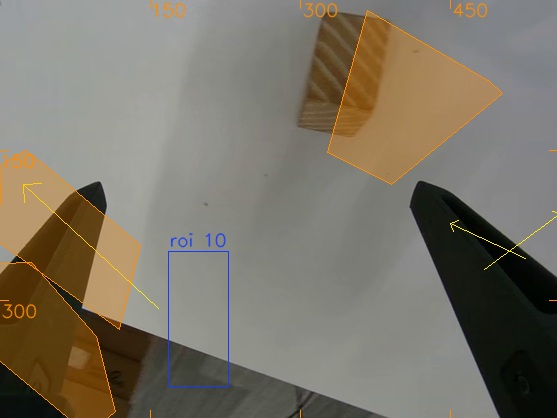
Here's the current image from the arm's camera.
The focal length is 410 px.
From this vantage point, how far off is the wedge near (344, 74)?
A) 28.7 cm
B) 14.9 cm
B
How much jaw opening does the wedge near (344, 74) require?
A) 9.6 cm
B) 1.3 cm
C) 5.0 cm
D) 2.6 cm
D
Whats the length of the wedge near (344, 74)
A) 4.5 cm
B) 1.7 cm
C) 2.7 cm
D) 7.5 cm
A
